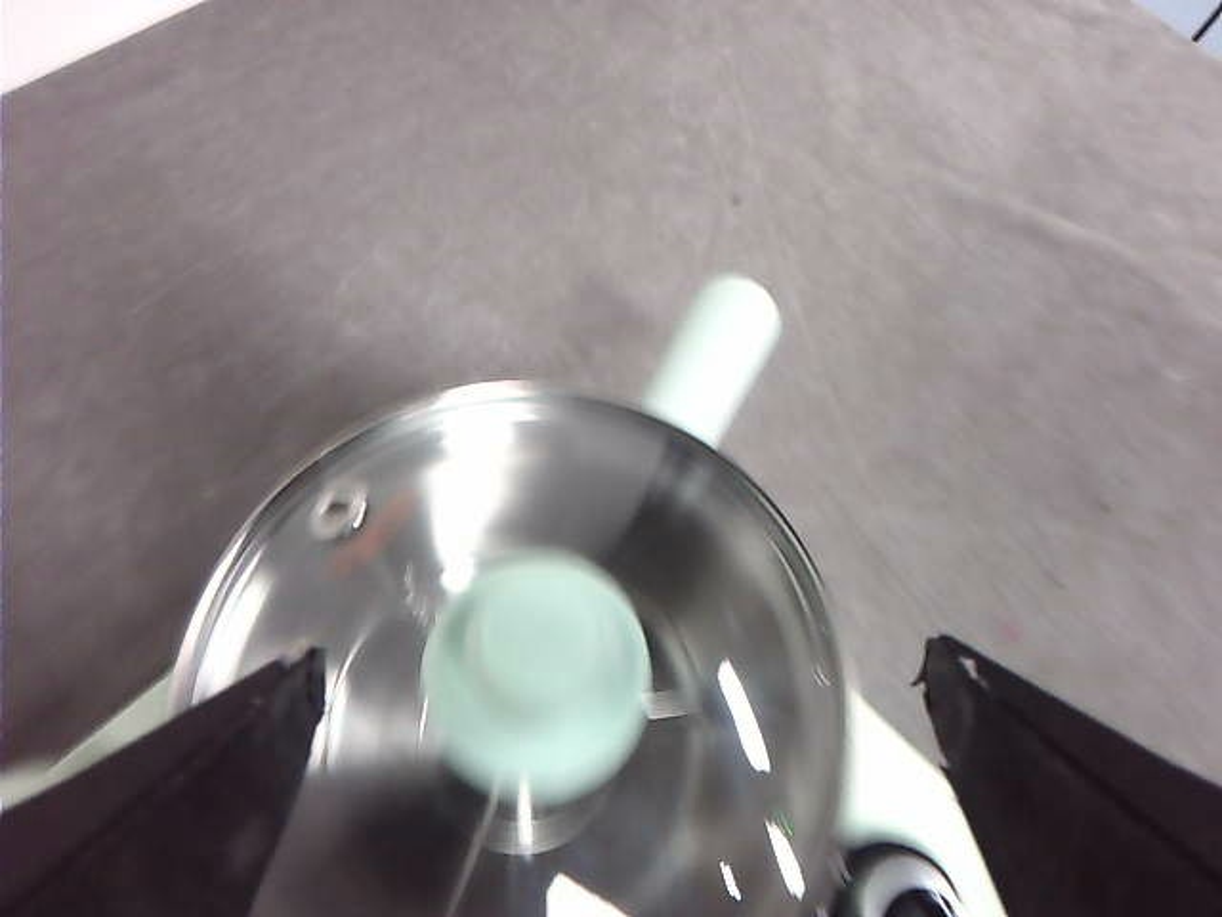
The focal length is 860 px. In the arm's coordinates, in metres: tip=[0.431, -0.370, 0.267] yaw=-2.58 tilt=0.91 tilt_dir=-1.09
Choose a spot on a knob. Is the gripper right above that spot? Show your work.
Knob: pixel (537, 673)
Going straight down, the gripper lands at: (597, 770)
Gap right in the image ≈ -0.013 m
Gap up in the image ≈ 0.013 m
Image right, in the arm's axes = (cos(yaw), sin(yaw)) = (cos(-2.58), sin(-2.58)) = (-0.846, -0.533)
Image up, in the arm's axes = (-sin(yaw), cos(yaw)) = (0.533, -0.846)
Move = gap right × image right + gap up × image up = -0.013 × (-0.846, -0.533) + 0.013 × (0.533, -0.846) = (0.018, -0.004) m
Target = tip + move = (0.431, -0.370) + (0.018, -0.004) = (0.449, -0.374) m
Length of the move = √(0.018² + (-0.004)²) = 0.018 m
Lined up (within 0.02 m)? 0.018 < 0.02, so yes
